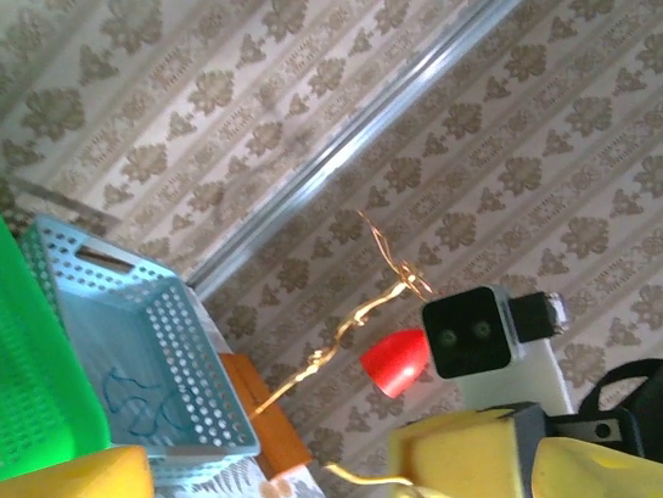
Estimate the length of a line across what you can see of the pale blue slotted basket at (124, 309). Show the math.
Actual span ≈ 31.0 cm
Edge pixels: (86, 233), (203, 478)
Span in the image = √((203 - 86)² + (478 - 233)²) = 272 px
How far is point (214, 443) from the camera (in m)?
0.548
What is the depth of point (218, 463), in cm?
49.9
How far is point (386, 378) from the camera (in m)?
0.726
